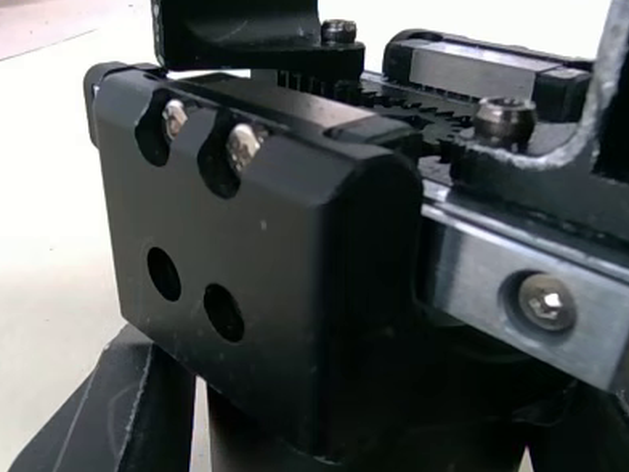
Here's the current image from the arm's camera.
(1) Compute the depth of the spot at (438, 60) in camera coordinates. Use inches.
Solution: 3in
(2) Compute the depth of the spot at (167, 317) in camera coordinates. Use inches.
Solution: 3in
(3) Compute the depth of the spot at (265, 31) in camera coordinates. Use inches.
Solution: 3in
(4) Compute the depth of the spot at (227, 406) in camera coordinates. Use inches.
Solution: 3in
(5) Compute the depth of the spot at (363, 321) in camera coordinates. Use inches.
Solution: 2in
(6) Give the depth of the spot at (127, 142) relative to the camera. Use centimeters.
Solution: 7cm
